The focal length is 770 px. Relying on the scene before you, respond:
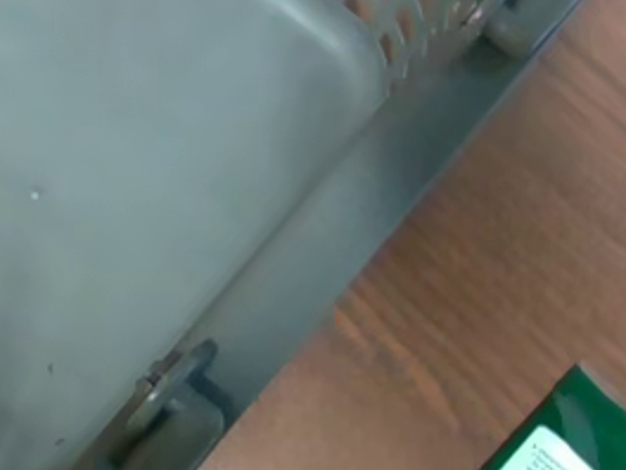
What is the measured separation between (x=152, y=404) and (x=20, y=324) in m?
0.24

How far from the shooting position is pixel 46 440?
14.62 inches

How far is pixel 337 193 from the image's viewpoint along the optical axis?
19.6cm

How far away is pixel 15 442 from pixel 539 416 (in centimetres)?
27.6

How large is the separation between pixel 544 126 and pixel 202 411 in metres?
0.36

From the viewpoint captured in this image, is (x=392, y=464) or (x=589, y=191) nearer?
(x=392, y=464)

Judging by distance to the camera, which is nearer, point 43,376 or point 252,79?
point 43,376

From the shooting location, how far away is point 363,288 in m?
0.43

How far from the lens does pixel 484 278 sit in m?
0.45

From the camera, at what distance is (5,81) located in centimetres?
42.1

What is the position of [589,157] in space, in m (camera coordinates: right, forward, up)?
(0.155, 0.478, 0.043)

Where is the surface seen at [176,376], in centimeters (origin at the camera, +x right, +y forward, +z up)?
(-3.1, 17.1, -3.2)

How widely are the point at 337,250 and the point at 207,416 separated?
51mm

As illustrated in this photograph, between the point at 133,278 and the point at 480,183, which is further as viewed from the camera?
the point at 480,183

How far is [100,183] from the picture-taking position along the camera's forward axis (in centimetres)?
41.4

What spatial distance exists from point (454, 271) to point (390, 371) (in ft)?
0.22

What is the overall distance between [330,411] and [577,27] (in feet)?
0.91

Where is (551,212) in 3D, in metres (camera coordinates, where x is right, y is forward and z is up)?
(0.131, 0.464, 0.011)

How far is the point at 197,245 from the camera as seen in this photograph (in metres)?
0.41

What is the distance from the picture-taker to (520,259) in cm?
45.2

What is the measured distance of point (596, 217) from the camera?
467 millimetres
